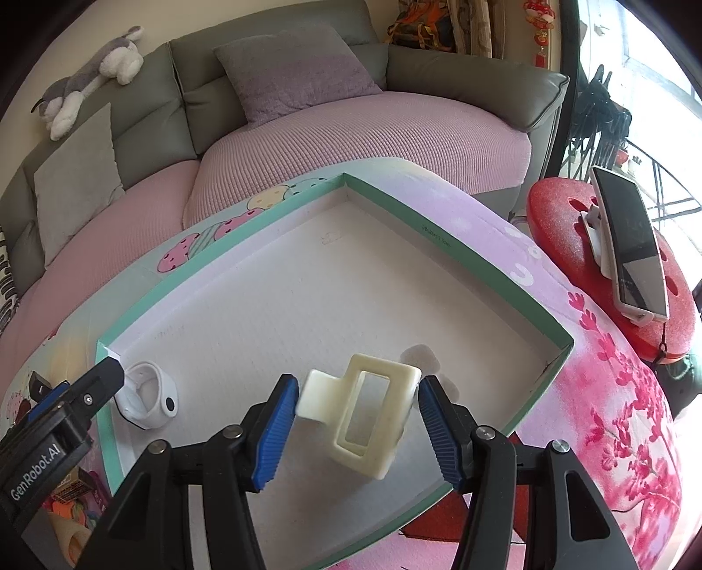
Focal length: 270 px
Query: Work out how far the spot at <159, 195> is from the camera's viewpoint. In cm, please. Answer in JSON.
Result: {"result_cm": 44.5}
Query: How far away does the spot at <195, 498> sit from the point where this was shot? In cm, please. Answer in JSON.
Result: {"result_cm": 11.8}
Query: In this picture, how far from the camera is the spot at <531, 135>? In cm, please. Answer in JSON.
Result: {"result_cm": 49.1}
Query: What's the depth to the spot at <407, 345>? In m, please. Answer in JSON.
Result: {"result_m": 0.159}
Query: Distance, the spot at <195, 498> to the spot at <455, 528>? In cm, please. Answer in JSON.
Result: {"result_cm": 15.6}
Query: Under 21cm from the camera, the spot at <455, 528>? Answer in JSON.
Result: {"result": true}
